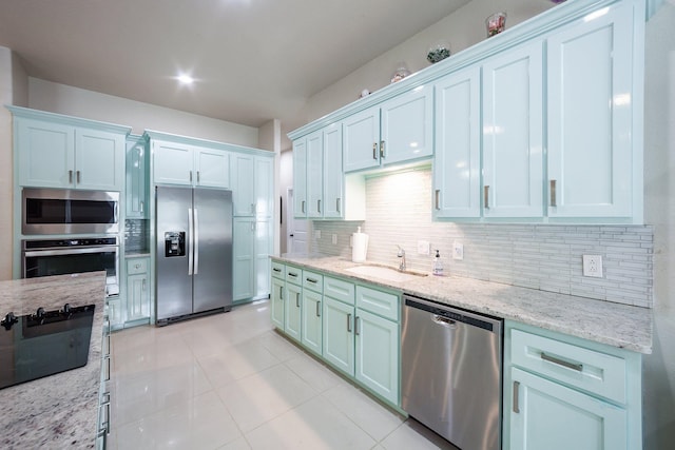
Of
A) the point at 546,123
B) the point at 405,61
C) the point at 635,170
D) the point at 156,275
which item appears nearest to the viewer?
the point at 635,170

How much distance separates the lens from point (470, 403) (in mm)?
1440

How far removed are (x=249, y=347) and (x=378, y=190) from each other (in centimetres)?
210

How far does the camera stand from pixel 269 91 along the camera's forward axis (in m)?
3.67

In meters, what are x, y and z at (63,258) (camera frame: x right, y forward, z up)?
(-2.87, 2.91, -0.35)

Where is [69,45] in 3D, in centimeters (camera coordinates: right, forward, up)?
(-258, 266, 172)

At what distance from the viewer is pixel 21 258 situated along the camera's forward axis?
2.71 m

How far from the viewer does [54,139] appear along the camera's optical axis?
9.56 feet

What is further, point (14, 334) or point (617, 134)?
point (617, 134)

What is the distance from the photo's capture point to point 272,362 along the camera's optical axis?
2.60 meters

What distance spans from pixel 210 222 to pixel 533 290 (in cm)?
356

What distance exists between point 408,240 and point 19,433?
90.9 inches

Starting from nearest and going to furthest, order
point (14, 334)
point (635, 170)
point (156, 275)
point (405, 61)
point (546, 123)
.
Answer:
point (14, 334) < point (635, 170) < point (546, 123) < point (405, 61) < point (156, 275)

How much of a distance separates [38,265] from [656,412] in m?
4.82

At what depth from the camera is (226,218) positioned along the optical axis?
12.6 ft

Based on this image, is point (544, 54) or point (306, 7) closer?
point (544, 54)

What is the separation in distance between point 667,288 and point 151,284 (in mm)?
4473

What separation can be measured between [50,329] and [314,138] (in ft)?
8.22

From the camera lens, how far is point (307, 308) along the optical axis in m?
2.63

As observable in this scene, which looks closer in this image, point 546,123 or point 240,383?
point 546,123

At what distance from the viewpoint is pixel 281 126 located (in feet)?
17.1

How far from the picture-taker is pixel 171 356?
270cm

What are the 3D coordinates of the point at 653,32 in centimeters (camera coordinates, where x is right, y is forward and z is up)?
(159, 139, 97)
